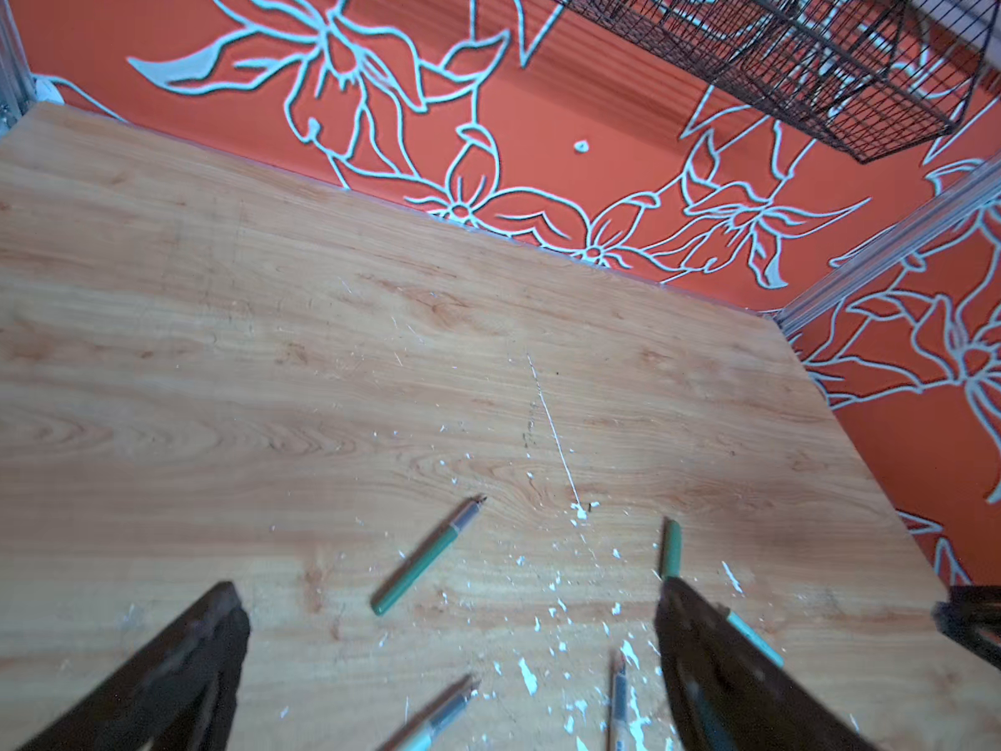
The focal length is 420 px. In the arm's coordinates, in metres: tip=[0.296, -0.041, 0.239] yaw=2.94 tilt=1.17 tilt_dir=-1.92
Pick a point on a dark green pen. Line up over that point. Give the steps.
Dark green pen: pixel (386, 598)
Where the gripper would land: (313, 681)
Gap right in the picture ≈ 0.041 m
Gap up in the picture ≈ 0.045 m
Picture right, in the arm's axes = (cos(yaw), sin(yaw)) = (cos(2.94), sin(2.94)) = (-0.980, 0.200)
Picture up, in the arm's axes = (-sin(yaw), cos(yaw)) = (-0.200, -0.980)
Move = gap right × picture right + gap up × picture up = 0.041 × (-0.980, 0.200) + 0.045 × (-0.200, -0.980) = (-0.049, -0.036) m
Target = tip + move = (0.296, -0.041) + (-0.049, -0.036) = (0.247, -0.077) m
Distance to move = √((-0.049)² + (-0.036)²) = 0.061 m
Lined up already (within 0.02 m)? 0.061 ≥ 0.02, so no
